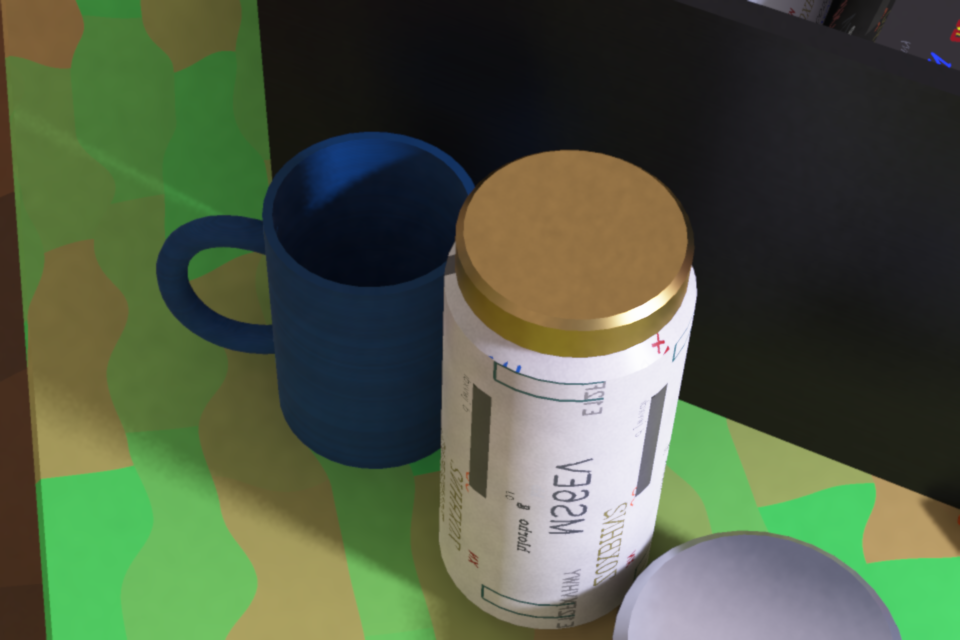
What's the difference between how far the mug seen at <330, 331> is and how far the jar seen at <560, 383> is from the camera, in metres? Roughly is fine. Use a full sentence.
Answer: Compared with the jar seen at <560, 383>, the mug seen at <330, 331> is farther from the lens by 0.09 m.
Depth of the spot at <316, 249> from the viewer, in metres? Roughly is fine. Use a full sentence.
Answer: The spot at <316, 249> has a depth from the camera of 0.62 m.
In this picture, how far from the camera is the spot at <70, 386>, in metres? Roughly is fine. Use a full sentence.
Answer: The depth of the spot at <70, 386> is 0.64 m.
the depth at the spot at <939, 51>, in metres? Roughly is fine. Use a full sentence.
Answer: The distance between the lens and the spot at <939, 51> is 0.58 m.
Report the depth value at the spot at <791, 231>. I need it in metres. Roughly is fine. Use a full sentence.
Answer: The depth of the spot at <791, 231> is 0.56 m.
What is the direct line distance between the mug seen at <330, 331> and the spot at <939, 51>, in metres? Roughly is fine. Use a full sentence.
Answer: Measured point to point, the mug seen at <330, 331> and the spot at <939, 51> are 0.20 m apart.
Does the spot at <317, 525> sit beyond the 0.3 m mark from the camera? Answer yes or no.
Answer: Yes.
